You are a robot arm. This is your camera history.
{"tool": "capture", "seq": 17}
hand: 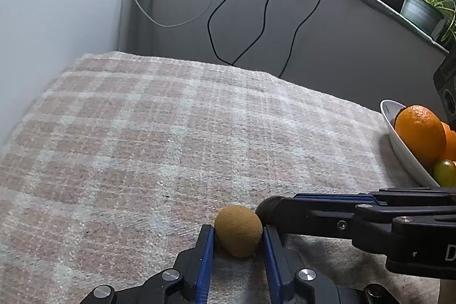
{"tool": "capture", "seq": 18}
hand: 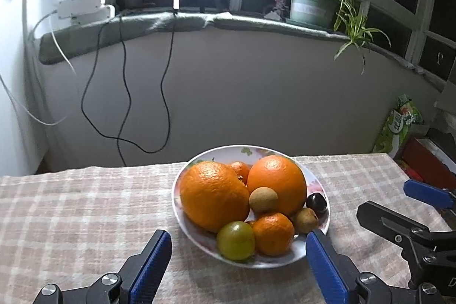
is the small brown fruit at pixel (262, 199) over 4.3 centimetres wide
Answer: No
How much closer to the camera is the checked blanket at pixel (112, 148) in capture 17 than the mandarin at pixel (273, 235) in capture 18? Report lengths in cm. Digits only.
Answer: 4.9
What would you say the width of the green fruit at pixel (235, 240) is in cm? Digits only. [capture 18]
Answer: 3.2
